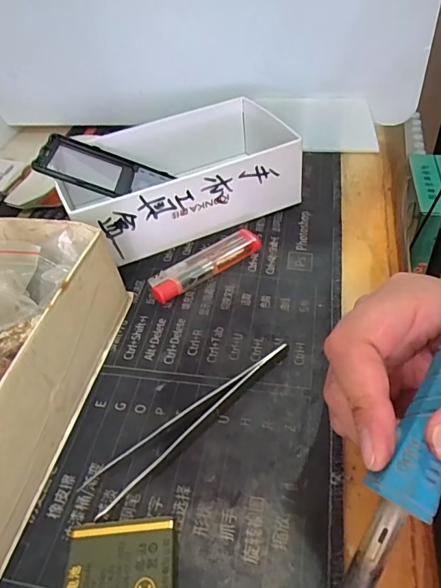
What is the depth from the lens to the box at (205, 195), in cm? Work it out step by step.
Edges: (67, 215), (300, 138)
Real size across the view ≈ 19.7 cm
Apparent size = √((300 - 67)² + (215 - 138)²) = 245 px
Focal length ≈ 450 px
Distance = focal length · real size / apparent size = 450 · 19.7 / 245 = 36.2 cm
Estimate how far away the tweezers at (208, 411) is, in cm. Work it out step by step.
Edges: (92, 521), (286, 344)
Real size across the view ≈ 13.7 cm
Apparent size = √((286 - 92)² + (521 - 344)²) = 263 px
Distance = focal length · real size / apparent size = 450 · 13.7 / 263 = 23.4 cm
